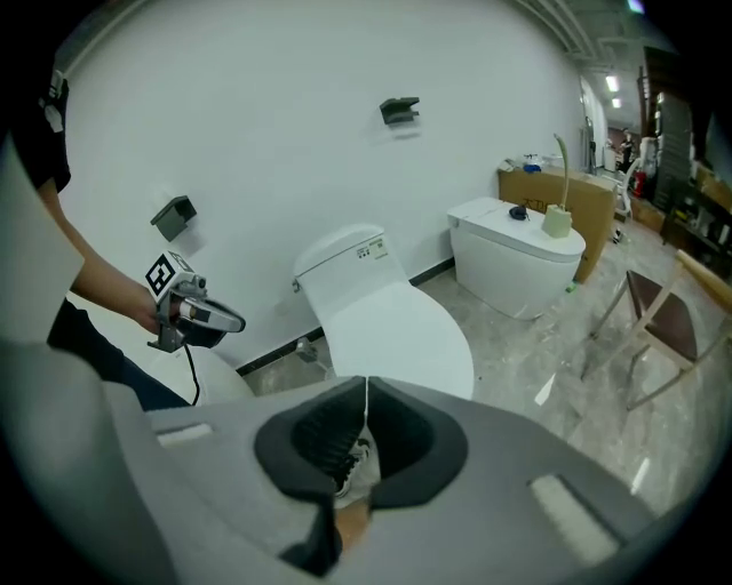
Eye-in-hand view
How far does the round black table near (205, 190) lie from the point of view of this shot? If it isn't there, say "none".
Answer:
none
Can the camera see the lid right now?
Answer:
yes
